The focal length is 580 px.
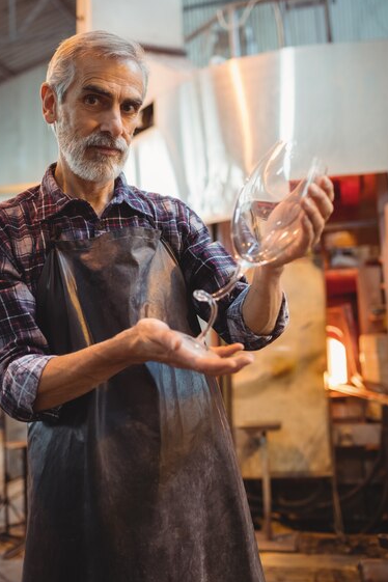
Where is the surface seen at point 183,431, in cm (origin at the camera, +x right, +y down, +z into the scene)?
(-3, 33, 136)

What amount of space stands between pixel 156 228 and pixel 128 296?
233mm

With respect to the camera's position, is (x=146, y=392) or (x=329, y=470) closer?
(x=146, y=392)

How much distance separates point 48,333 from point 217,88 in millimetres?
2819

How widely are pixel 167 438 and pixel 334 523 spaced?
362cm

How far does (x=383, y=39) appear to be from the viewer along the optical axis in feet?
11.9

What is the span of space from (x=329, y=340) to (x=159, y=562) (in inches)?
152

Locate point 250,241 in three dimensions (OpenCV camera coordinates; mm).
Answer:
(119, -105, 1230)

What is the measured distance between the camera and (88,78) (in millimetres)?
1368

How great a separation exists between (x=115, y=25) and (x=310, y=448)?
3.59m

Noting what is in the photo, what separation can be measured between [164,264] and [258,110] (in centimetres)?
247

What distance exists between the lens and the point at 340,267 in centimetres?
528

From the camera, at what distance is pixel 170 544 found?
4.23ft

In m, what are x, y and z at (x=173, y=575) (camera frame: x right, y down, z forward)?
(-0.04, 0.62, 1.28)

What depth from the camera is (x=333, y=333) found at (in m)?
5.15

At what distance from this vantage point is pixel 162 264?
1.45 m

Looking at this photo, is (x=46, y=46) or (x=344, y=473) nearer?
(x=344, y=473)

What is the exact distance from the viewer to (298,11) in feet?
26.6

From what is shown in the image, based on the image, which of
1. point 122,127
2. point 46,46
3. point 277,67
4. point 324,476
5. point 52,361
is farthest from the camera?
point 46,46

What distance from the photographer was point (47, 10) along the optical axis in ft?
32.8

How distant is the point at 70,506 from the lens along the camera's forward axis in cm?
130

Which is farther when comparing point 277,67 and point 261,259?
point 277,67

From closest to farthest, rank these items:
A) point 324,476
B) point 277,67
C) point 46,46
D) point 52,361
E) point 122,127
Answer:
point 52,361 < point 122,127 < point 277,67 < point 324,476 < point 46,46
